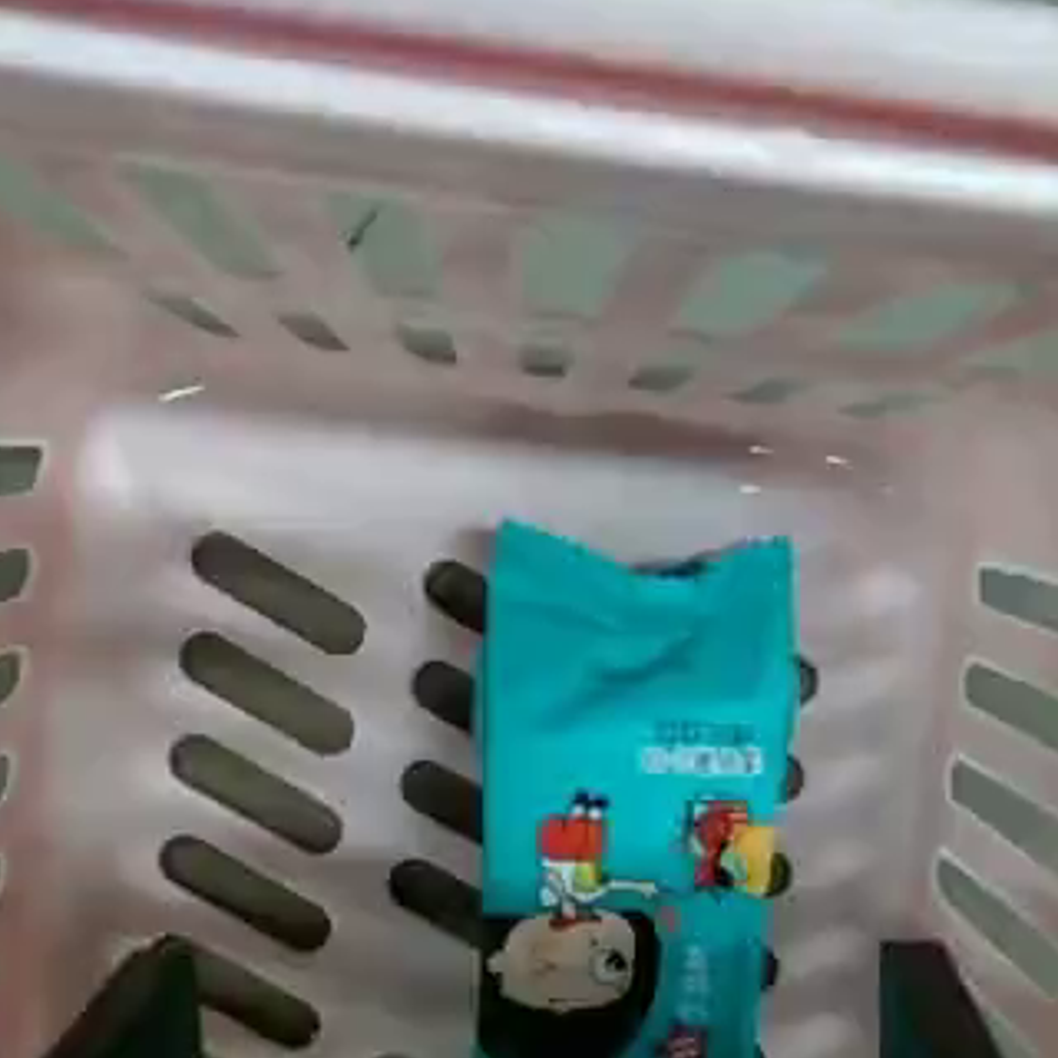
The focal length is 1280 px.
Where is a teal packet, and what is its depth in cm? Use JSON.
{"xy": [633, 689], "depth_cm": 20.1}
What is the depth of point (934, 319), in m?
0.12
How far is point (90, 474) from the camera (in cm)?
21.7
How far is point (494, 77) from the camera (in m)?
0.08
